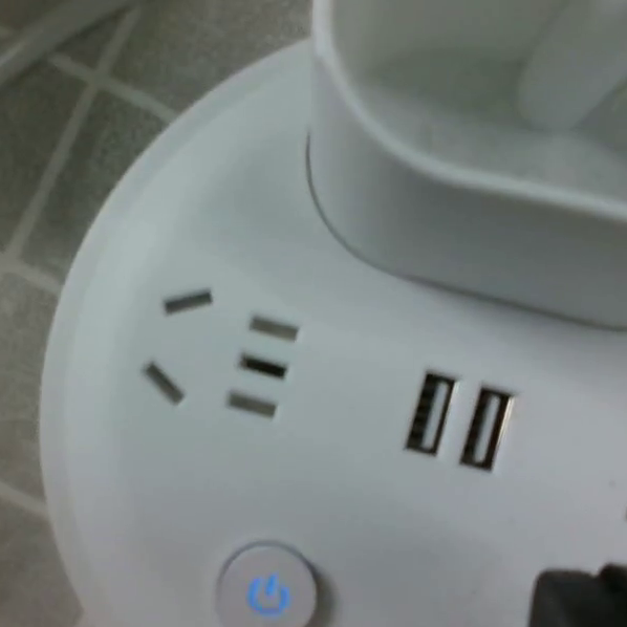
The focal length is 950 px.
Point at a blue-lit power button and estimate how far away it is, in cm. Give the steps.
Location: (267, 583)
Edges: (217, 593), (316, 593)
Apparent span = 316 - 217 = 99 px
Real span: about 1.6 cm
Distance = focal length * real span / apparent span = 950 * 1.6 / 99 = 15.4 cm
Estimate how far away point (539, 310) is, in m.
0.156
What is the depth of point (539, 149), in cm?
15.8
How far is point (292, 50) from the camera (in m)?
0.166
